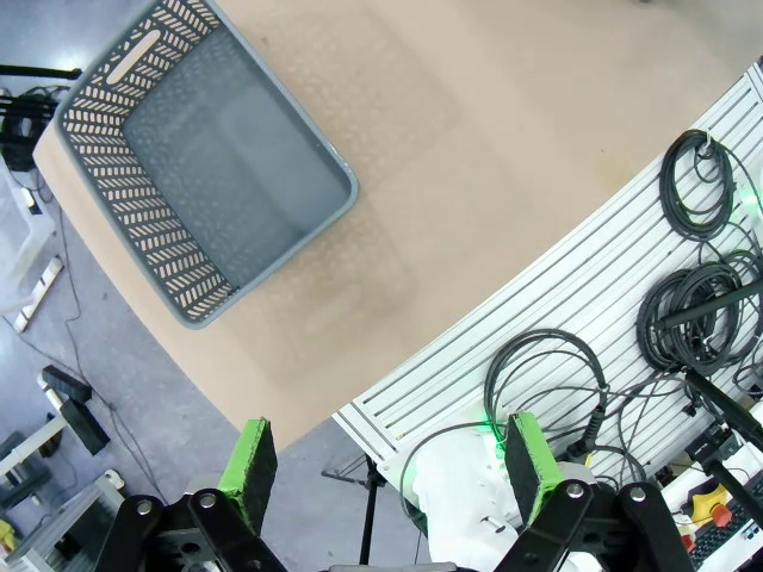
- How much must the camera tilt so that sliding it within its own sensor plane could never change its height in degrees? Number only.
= 14
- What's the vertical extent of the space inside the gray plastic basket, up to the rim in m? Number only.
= 0.115
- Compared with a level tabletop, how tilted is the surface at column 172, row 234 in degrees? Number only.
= 87
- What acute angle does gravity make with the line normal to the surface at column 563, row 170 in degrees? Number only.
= 0
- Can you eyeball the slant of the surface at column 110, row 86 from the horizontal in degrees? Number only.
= 87
